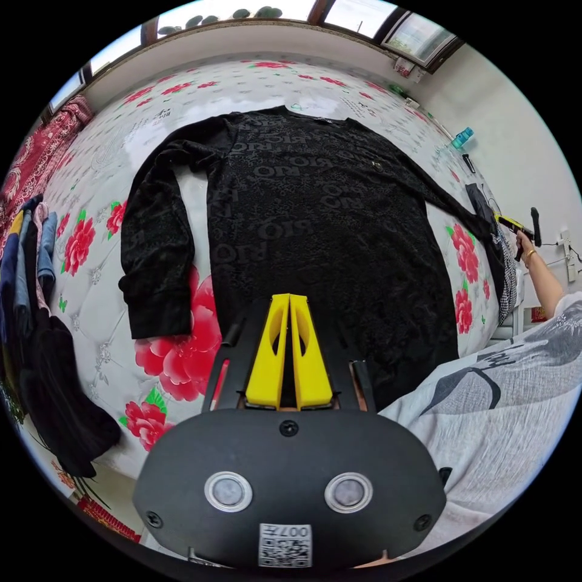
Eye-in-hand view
Range to the spot at column 171, row 167? In inches, please. 8.1
Find the depth of the spot at column 197, row 247. In inches, please. 8.5
Where along the depth axis is the spot at column 191, row 217, counting from the camera? In inches, please. 8.6
Which one is farther, camera-wise: the spot at column 267, row 214 or the spot at column 200, row 357? spot at column 267, row 214
Estimate the distance between the camera and the spot at column 165, row 344. In inches, please. 7.5
Let me know the depth of the spot at column 150, row 263. In inches, please. 6.9
